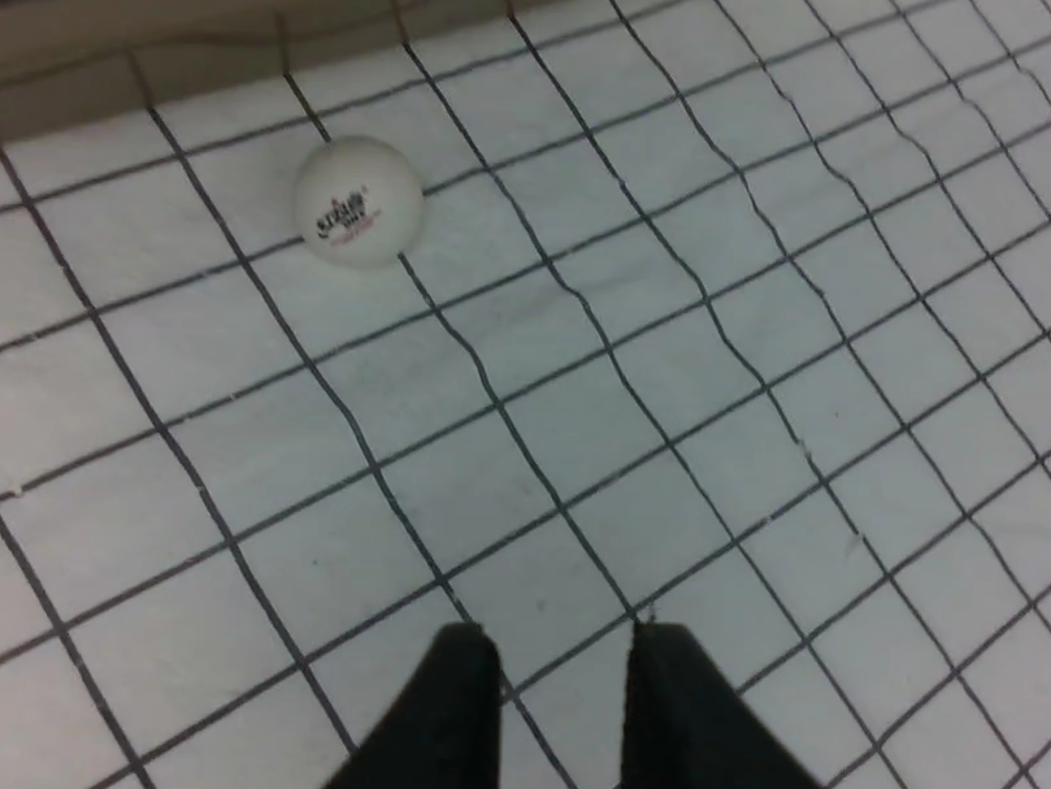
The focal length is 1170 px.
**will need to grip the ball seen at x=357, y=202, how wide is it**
0.040 metres

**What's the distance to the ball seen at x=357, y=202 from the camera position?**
0.354 metres

